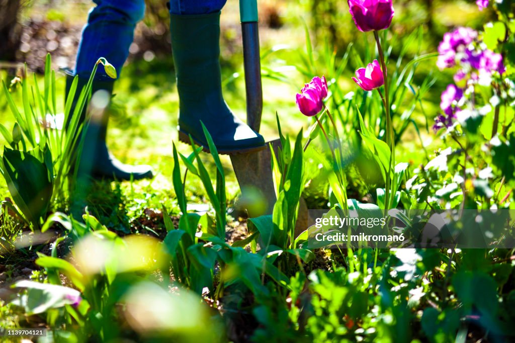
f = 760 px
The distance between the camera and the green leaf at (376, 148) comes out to 1.52 meters.
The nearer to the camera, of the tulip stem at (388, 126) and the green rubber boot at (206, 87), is the tulip stem.
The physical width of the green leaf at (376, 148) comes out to 0.03 meters.
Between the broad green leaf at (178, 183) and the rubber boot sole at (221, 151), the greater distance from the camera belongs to the rubber boot sole.
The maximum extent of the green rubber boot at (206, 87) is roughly 0.36 meters.
